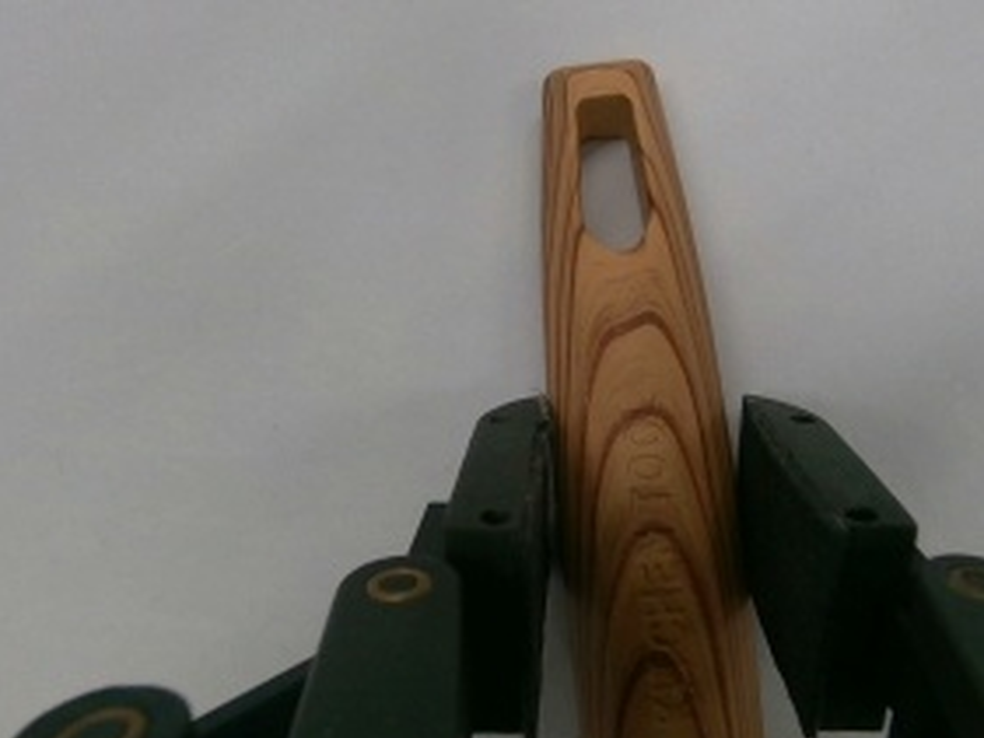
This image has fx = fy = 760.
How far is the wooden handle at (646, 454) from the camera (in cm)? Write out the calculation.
Actual size ≈ 1.9 cm
Edge pixels: (562, 463), (726, 447)
Size in pixels = sqrt((726 - 562)^2 + (463 - 447)^2) = 165 px
Depth = focal length * actual size / size in pixels = 760 * 1.9 / 165 = 8.8 cm
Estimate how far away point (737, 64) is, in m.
0.111
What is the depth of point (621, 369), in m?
0.088
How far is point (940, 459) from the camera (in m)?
0.106
